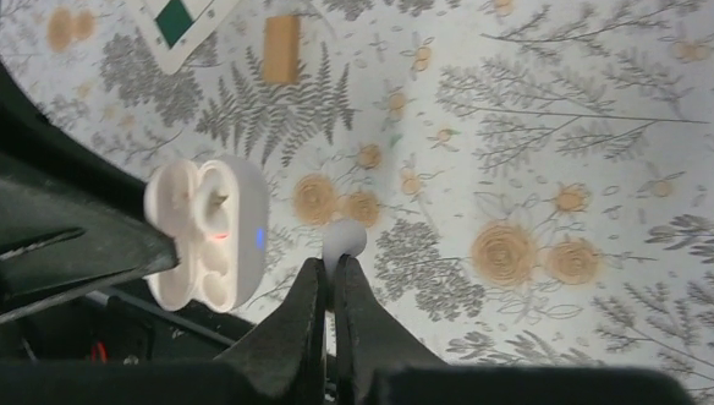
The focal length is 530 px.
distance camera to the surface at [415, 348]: 8 centimeters
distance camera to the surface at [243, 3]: 43 centimeters
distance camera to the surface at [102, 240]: 20 centimeters
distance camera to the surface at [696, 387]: 30 centimeters
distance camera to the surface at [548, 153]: 33 centimeters
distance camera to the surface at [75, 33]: 54 centimeters
